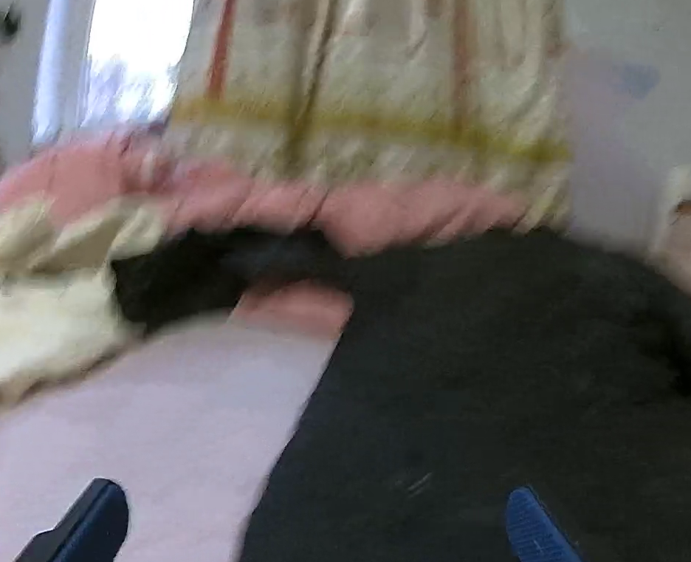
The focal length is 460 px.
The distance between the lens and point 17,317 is 15.4 in.
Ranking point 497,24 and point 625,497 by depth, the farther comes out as point 497,24.
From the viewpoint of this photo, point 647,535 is 8.7 in away.
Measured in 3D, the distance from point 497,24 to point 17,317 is 54.1 in.
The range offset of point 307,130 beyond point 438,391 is 30.8 in.
